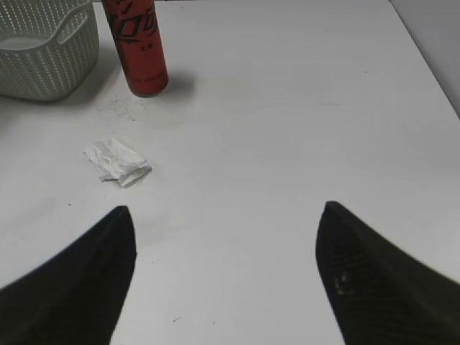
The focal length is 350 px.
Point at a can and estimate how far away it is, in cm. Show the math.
Pixel: (137, 43)
Endpoints: (117, 50), (161, 41)
Size in the image = sqrt((161 - 117)**2 + (50 - 41)**2) = 45 px
Real size ~ 5.2 cm
Distance from the camera = focal length * real size / size in the image = 350 * 5.2 / 45 = 40.4 cm
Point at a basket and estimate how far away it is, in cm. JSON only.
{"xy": [43, 64], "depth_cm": 39.7}
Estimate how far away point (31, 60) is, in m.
0.388
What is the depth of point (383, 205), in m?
0.348
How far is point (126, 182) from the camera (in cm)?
37.1
